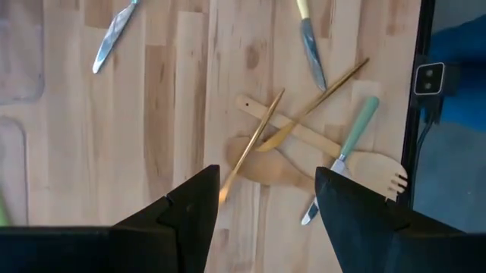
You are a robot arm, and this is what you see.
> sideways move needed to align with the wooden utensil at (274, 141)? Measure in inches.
Right: 1.3 inches
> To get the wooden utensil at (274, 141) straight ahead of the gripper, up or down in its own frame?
Down
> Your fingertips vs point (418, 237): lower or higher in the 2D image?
Higher
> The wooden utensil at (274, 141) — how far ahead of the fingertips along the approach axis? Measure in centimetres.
About 24.7 centimetres
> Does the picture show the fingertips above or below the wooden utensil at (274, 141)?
Below
